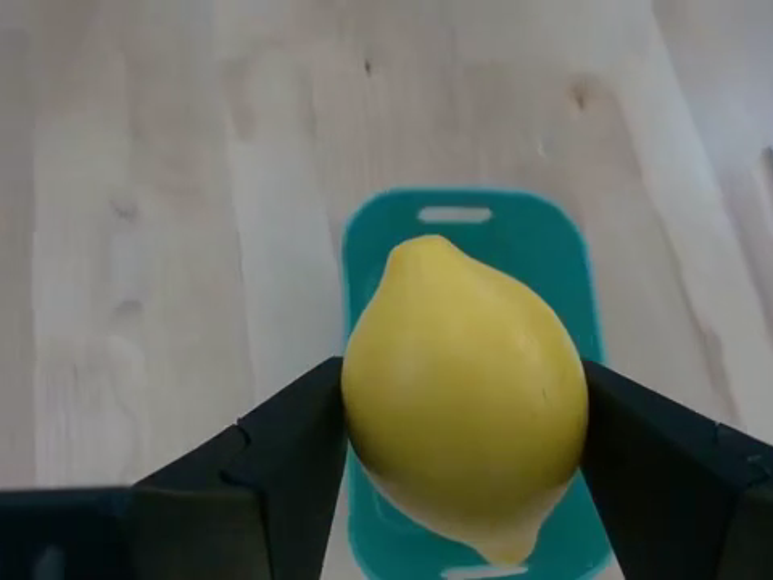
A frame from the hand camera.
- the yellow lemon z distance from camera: 76 millimeters
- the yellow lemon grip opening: 42 millimeters
